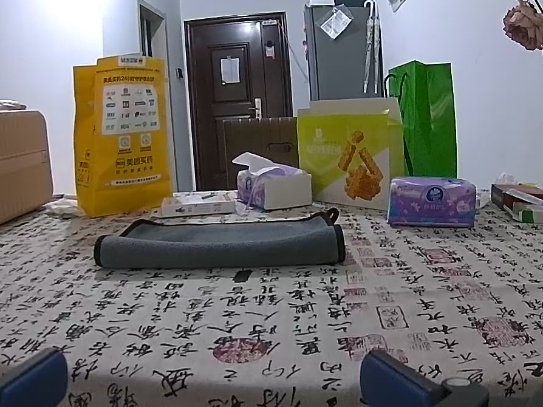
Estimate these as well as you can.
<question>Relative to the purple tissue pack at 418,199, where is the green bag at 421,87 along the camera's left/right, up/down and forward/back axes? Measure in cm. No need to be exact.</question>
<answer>8 cm to the right, 22 cm up, 11 cm forward</answer>
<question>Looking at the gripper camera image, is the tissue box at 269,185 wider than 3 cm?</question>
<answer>yes</answer>
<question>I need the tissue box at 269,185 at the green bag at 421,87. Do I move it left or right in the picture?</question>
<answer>right</answer>
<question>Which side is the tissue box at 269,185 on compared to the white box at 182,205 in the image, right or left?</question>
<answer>right</answer>
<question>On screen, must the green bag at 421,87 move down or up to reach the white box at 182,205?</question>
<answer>down</answer>
